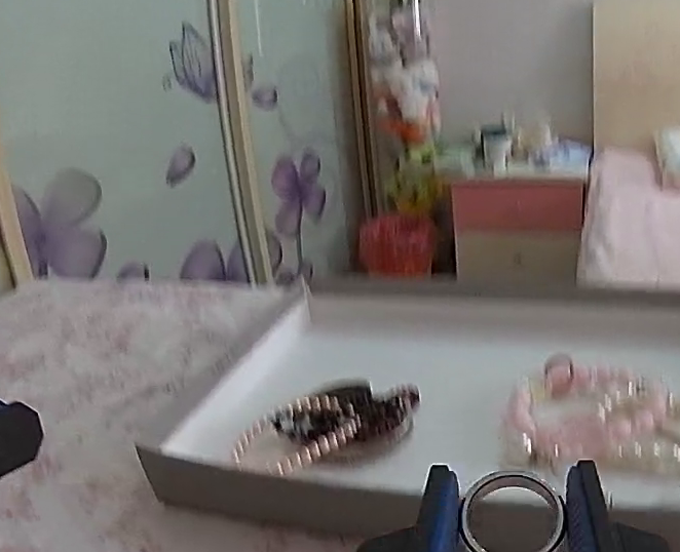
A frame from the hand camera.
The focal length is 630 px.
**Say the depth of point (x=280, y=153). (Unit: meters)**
1.91 m

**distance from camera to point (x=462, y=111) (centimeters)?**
227 cm

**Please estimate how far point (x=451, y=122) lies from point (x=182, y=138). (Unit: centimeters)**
114 cm

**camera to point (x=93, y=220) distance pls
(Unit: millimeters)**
1268 mm

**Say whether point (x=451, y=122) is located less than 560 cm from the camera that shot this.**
yes

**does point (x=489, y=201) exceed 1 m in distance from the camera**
yes

